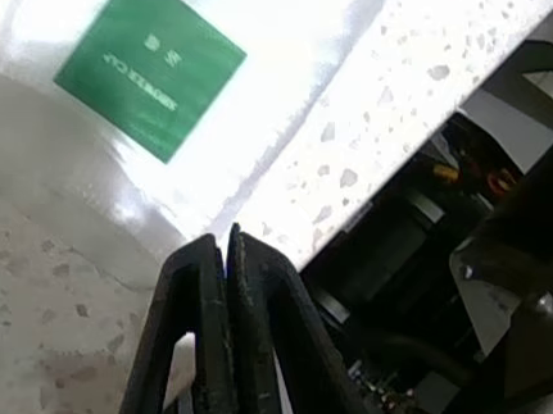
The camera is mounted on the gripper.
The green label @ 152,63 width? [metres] 0.028 m.
